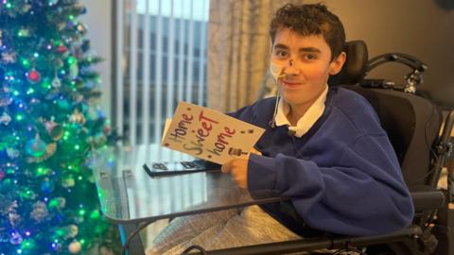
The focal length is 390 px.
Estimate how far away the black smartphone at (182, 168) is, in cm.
118.1
